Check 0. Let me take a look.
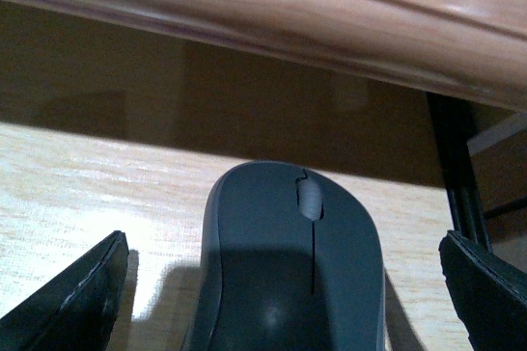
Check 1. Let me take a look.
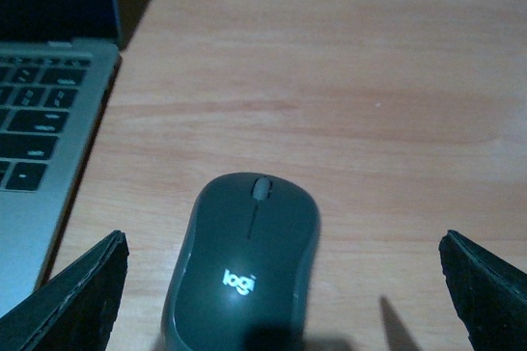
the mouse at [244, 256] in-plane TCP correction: left 1 cm, then down 4 cm
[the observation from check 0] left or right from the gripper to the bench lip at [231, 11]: left
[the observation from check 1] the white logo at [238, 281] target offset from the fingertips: left 1 cm, then down 4 cm, then forward 2 cm
